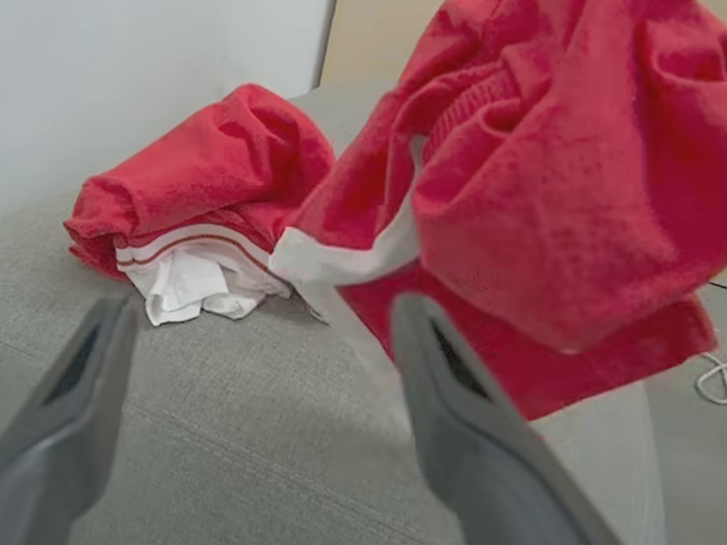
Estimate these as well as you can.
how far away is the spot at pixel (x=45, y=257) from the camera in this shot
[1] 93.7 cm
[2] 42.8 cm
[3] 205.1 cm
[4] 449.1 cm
2
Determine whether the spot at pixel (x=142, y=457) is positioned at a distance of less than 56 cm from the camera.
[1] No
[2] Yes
2
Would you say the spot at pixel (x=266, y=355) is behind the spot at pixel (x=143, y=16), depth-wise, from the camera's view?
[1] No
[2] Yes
1
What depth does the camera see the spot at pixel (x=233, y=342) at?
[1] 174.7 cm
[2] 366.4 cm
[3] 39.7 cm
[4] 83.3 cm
3
